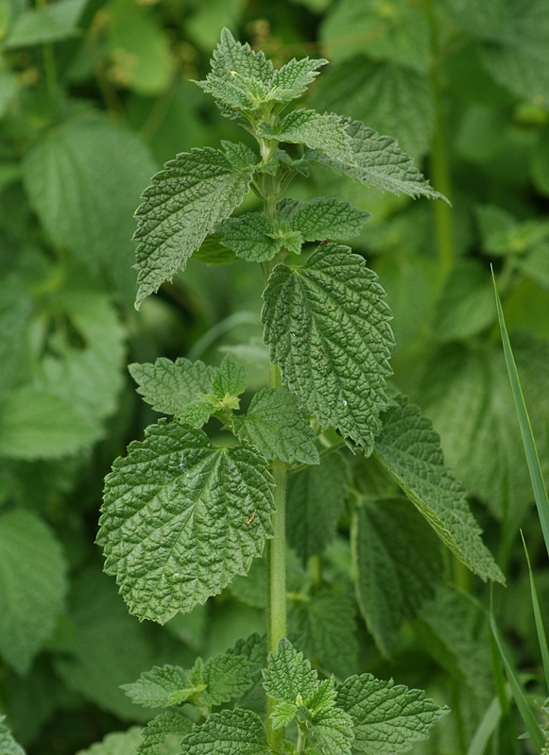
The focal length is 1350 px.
How long is the unfurling young leaf at (194, 682) please, in centimeters? A rough figure will do.
4 cm
How long is the leaf pair at node at (222, 399) please, in centimeters? A rough figure will do.
6 cm
How long is the serrated green leaf at (332, 338) please, in centimeters? A rough figure will do.
6 cm
